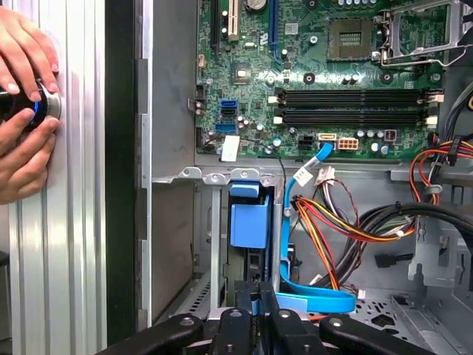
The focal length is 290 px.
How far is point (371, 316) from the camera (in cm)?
27.8
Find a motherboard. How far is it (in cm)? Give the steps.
Position in the image: (293, 79)
Opposite edges: (196, 80), (441, 80)
Apparent size = 441 - 196 = 245 px
Physical size ≈ 24.4 cm
Distance from the camera = focal length * physical size / apparent size = 290 * 24.4 / 245 = 28.9 cm
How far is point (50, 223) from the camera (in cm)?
38.4
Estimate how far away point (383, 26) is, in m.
0.281
